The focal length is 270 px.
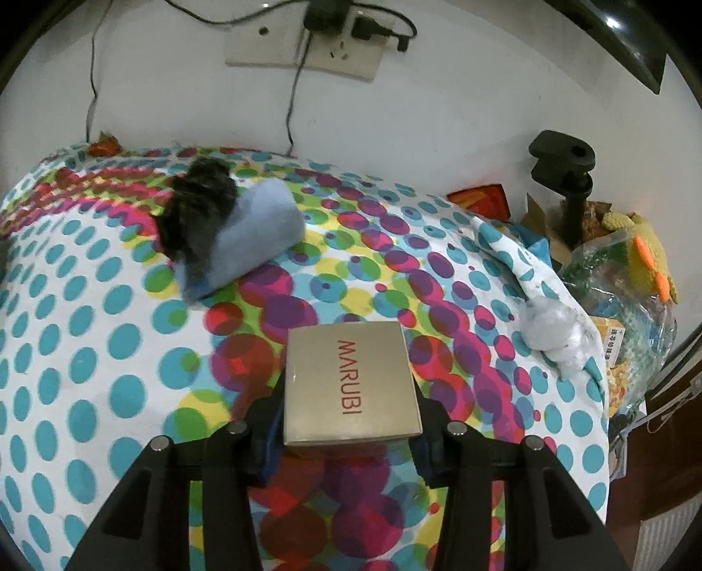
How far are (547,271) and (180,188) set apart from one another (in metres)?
0.297

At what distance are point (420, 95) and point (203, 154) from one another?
260 millimetres

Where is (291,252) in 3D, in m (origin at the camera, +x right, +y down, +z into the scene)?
(-0.039, -0.036, 0.187)

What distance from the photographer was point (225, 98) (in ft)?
0.743

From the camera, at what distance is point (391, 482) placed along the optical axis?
10.7cm

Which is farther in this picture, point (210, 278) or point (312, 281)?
point (312, 281)

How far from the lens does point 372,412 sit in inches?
3.10

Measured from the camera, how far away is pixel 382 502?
100mm

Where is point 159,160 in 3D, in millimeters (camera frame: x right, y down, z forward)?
(-234, -178, 241)

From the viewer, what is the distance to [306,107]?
9.49 inches

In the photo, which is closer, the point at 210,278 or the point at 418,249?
the point at 210,278

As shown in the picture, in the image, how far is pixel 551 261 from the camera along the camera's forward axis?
0.881 ft

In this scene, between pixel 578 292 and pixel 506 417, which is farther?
pixel 578 292

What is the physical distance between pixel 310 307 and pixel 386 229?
113 mm

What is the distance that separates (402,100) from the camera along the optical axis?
0.226m

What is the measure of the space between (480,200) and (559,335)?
20.7 centimetres

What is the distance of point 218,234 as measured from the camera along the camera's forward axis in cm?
13.6

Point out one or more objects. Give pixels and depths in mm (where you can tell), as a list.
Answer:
- yellow toy (645, 259)
- black clamp (566, 175)
- crumpled plastic bag (555, 334): 159 mm
- silver box marked MARUBI (348, 377): 86 mm
- dotted cloth (87, 351)
- rolled blue cloth (258, 232): 148 mm
